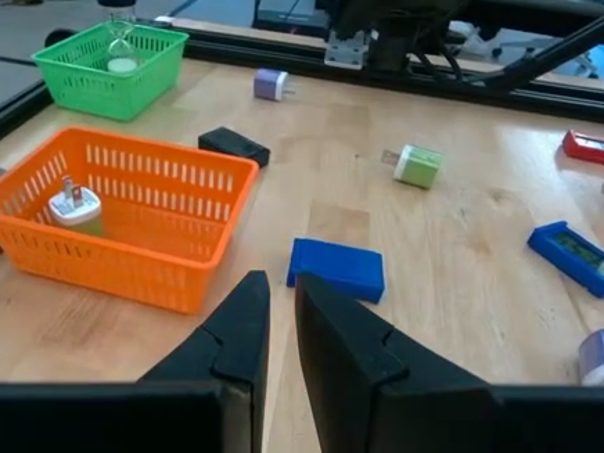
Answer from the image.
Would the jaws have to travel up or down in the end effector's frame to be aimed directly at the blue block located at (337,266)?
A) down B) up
A) down
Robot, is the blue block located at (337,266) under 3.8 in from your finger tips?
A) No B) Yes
A) No
